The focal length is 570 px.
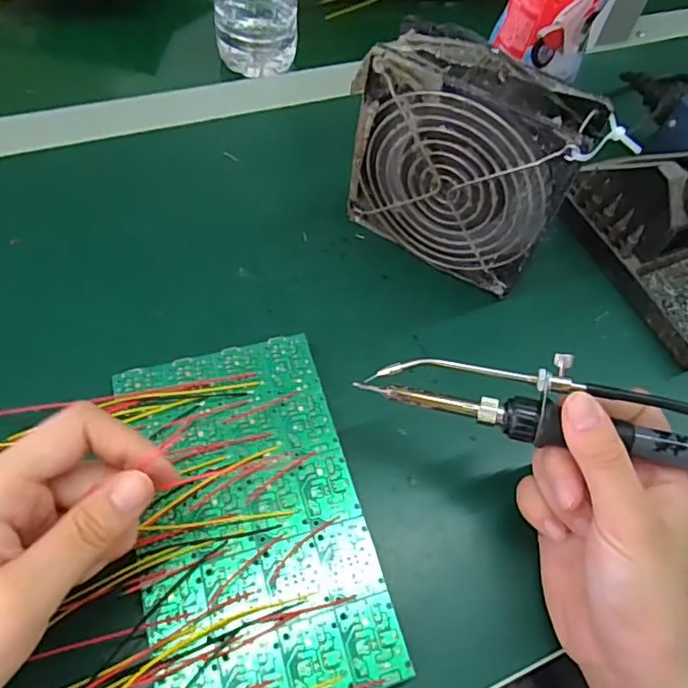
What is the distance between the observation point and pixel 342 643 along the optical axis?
0.790 feet

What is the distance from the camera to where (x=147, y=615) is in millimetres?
240

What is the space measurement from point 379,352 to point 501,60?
0.166 metres

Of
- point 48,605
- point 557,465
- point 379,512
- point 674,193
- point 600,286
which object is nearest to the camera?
point 48,605

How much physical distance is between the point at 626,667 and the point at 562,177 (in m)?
0.219

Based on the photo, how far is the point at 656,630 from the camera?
0.214 meters

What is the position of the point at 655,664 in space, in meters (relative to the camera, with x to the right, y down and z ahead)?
(0.120, 0.123, 0.215)

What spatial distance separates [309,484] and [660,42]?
539 mm

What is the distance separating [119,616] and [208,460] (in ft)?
0.243

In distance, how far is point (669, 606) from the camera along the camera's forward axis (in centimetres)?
21.8

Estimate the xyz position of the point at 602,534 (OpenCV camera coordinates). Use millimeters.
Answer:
(103, 76, 223)

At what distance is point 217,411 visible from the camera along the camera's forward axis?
0.291 metres

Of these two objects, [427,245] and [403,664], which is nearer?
[403,664]

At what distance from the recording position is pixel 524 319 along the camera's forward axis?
0.355 metres

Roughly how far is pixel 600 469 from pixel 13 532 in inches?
8.51

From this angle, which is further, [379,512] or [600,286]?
[600,286]

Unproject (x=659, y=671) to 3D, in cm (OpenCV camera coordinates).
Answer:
(12.2, 12.6, 21.6)

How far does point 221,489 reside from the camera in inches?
10.62

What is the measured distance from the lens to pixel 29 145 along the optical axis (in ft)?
1.286

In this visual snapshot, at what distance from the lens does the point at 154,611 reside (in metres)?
0.241

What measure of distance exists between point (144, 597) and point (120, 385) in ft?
0.341

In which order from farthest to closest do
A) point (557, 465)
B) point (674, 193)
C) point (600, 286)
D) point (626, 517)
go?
point (600, 286) → point (674, 193) → point (557, 465) → point (626, 517)

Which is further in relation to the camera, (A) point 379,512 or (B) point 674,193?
(B) point 674,193
